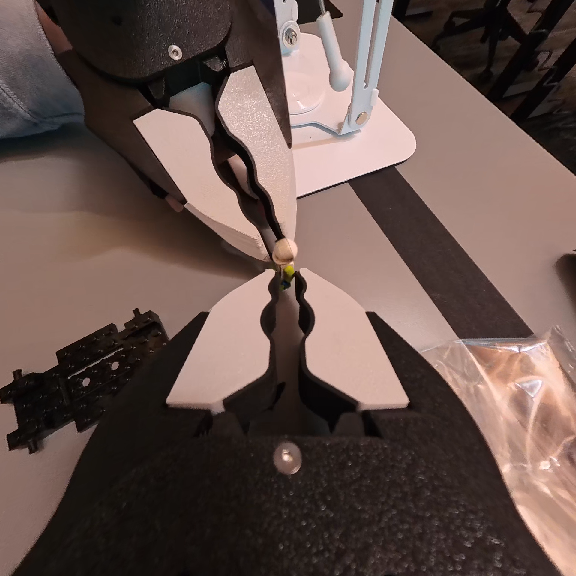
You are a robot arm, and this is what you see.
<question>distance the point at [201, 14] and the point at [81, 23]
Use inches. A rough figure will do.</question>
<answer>2 inches</answer>
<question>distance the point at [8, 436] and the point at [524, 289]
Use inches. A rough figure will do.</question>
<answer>12 inches</answer>
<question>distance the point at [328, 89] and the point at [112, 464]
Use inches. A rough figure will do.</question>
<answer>12 inches</answer>
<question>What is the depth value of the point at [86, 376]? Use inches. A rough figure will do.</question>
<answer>5 inches</answer>
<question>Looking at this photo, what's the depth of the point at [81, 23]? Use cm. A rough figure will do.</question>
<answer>10 centimeters</answer>
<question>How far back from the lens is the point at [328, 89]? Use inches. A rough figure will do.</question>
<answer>9 inches</answer>
